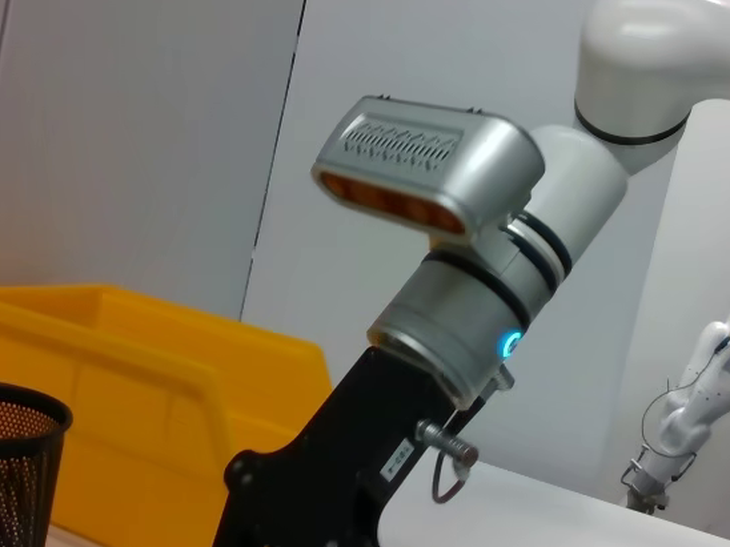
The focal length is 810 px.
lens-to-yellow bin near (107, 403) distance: 45 cm.
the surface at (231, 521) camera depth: 35 cm.
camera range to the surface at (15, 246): 55 cm.
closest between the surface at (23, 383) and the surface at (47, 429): The surface at (47, 429).
